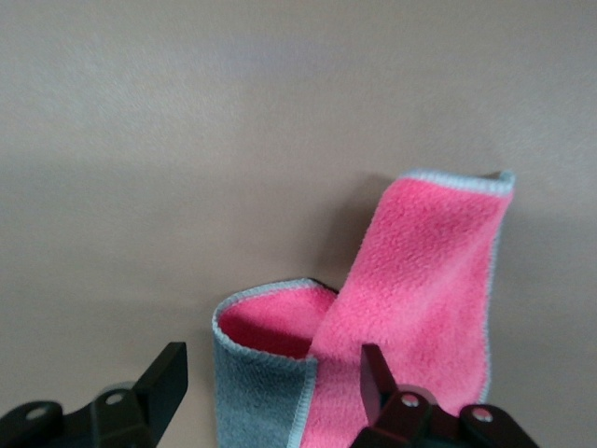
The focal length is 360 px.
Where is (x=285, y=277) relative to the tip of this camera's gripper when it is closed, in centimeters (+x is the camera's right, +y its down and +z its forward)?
(0.3, -3.3, 2.0)

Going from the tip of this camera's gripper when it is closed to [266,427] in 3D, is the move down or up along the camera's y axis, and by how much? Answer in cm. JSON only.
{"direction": "down", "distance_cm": 3.4}

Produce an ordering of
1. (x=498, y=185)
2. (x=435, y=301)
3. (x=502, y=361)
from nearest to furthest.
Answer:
(x=498, y=185), (x=435, y=301), (x=502, y=361)

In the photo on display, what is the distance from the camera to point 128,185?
17.8 cm

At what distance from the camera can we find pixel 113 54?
0.167 m

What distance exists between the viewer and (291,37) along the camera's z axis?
0.538 feet

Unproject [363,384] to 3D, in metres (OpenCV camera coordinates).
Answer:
(0.025, 0.064, 0.146)

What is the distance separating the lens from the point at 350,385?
0.532 ft

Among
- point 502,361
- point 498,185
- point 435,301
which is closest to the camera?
point 498,185

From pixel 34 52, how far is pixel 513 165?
0.233m

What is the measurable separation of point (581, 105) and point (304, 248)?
0.477 feet

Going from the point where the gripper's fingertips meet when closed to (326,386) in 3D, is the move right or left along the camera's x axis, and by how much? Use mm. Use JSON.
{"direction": "right", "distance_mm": 23}

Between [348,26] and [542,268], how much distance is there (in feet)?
0.493

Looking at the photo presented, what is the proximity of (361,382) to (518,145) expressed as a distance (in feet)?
0.428

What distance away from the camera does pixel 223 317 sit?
17.8 centimetres

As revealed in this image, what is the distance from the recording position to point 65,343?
19.3cm

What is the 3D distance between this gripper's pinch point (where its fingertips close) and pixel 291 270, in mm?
42

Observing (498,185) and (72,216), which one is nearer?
(498,185)

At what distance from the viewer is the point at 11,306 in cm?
19.0

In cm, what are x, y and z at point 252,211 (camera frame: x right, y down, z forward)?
(-2.4, -0.7, 17.8)

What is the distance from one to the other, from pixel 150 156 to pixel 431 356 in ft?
0.537

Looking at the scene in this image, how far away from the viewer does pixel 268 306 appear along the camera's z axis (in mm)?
183

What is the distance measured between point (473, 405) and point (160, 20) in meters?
0.196

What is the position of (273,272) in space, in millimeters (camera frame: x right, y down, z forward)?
(-14, 24, 184)

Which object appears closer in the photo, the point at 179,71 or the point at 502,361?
the point at 179,71

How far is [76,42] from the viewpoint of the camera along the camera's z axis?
0.548ft
